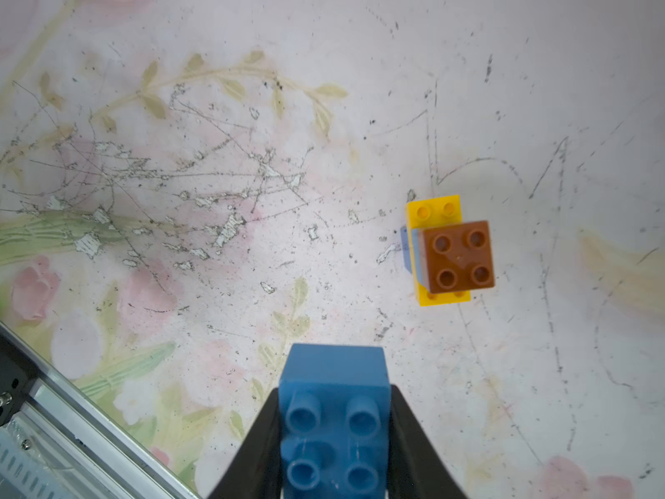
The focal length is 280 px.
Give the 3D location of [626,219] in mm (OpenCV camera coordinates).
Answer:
(226, -21, 216)

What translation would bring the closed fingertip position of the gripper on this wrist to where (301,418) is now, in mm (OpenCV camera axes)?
(-8, -5, -18)

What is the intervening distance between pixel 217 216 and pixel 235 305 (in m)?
0.079

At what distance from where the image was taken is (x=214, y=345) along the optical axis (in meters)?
0.265

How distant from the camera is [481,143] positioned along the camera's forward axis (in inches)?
8.85

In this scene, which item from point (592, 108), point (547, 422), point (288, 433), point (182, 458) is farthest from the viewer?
point (182, 458)

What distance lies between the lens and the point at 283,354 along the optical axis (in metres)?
0.258

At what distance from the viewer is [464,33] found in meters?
0.221

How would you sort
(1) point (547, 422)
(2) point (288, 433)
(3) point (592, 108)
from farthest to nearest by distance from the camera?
(1) point (547, 422) > (3) point (592, 108) > (2) point (288, 433)

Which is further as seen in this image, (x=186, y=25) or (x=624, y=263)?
(x=186, y=25)

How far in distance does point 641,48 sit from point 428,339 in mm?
259

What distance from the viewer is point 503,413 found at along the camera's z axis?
0.780ft

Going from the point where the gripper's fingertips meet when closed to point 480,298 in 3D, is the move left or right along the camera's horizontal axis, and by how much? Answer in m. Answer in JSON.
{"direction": "right", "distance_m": 0.123}

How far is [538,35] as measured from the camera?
0.214m

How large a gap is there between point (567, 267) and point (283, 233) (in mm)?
233

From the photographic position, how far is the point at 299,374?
82mm

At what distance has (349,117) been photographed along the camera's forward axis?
23.6 cm

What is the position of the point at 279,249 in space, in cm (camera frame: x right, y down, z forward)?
(-4.8, 0.0, 25.1)

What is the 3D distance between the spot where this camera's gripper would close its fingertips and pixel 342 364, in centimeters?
1.9

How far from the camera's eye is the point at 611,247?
8.62 inches

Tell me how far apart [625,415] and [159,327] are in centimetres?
40.7

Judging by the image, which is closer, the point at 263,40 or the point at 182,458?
the point at 263,40

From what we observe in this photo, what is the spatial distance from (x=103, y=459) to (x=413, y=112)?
0.434m

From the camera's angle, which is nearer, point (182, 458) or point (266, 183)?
point (266, 183)

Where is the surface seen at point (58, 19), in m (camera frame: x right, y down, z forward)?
(-0.263, -0.205, 0.262)

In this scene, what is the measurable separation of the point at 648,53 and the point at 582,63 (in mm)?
44

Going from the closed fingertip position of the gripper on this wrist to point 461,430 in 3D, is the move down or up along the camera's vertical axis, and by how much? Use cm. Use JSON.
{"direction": "down", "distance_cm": 9.5}
